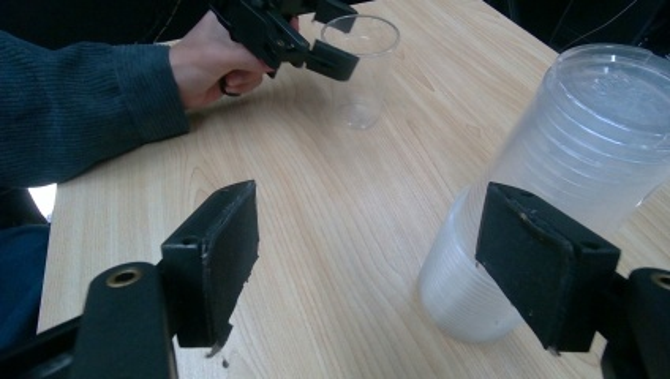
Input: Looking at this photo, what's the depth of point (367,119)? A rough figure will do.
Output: 36 centimetres
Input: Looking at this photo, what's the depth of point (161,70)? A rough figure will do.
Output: 31 centimetres
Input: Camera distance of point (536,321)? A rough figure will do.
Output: 8 centimetres
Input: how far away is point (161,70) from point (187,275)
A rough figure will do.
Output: 30 centimetres
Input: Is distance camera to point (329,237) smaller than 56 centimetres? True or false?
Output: true
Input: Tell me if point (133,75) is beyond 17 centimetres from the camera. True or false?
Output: true
